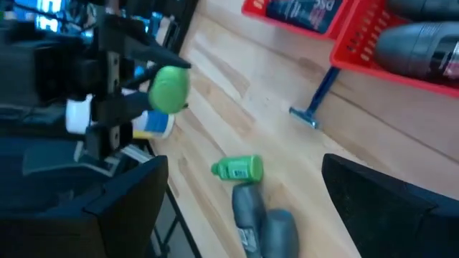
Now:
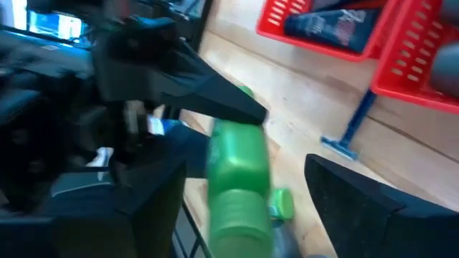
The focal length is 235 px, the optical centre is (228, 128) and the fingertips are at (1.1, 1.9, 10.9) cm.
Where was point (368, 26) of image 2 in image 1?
[334, 12]
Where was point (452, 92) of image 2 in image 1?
[389, 66]
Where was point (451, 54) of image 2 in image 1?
[389, 35]
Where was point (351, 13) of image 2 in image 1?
[324, 2]
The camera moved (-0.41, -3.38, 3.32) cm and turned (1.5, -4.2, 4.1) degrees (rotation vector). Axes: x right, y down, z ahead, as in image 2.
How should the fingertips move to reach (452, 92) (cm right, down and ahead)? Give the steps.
In image 1: (389, 66)
Lens distortion: small
Corrected for the turn = (389, 66) rotated by (-1.5, 4.2, -4.1) degrees = (409, 57)
Shift in x = 409 − 452 = -43 px
Pixels from centre = 409 − 228 = 181 px
Depth = (focal length × move right − pixels from centre × move ahead) ÷ shift = (235 × (-0.41) − 181 × 3.32) ÷ (-43) = (-96.35 − 600.92) ÷ (-43) = -697.27 ÷ (-43) = 16.2 cm
Right of the camera ≈ 15.8 cm
Down from the camera ≈ -2.5 cm
From the fingertips = (right, down, depth) − fingertips = (15.8, -2.5, 16.2) − (1.1, 1.9, 10.9) = (14.7, -4.4, 5.3) cm
Between the fingers? no
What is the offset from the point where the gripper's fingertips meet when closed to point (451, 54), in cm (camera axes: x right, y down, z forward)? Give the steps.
In image 1: (389, 35)
Lens distortion: small
Corrected for the turn = (389, 35) rotated by (-1.5, 4.2, -4.1) degrees = (406, 25)
Shift in x = 406 − 451 = -45 px
Pixels from centre = 406 − 228 = 178 px
Depth = (focal length × move right − pixels from centre × move ahead) ÷ shift = (235 × (-0.41) − 178 × 3.32) ÷ (-45) = (-96.35 − 590.96) ÷ (-45) = -687.31 ÷ (-45) = 15.3 cm
Right of the camera ≈ 14.8 cm
Down from the camera ≈ -4.9 cm
From the fingertips = (right, down, depth) − fingertips = (14.8, -4.9, 15.3) − (1.1, 1.9, 10.9) = (13.7, -6.8, 4.4) cm
Between the fingers? no
